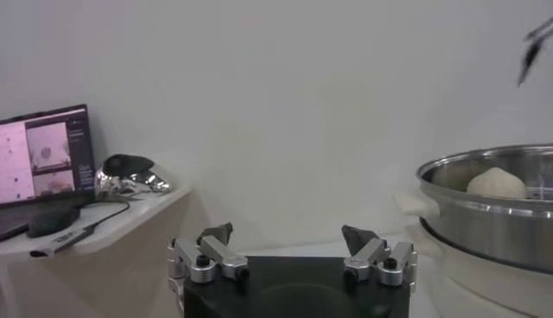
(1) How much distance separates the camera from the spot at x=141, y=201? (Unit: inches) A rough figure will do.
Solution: 24 in
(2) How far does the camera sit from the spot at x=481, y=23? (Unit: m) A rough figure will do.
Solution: 0.59 m
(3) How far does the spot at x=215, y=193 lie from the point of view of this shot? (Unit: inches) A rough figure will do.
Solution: 29 in
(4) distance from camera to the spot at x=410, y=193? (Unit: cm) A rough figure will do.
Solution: 41 cm
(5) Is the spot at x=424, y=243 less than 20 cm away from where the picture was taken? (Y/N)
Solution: N
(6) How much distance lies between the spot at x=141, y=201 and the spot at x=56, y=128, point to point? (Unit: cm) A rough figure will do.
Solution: 34 cm
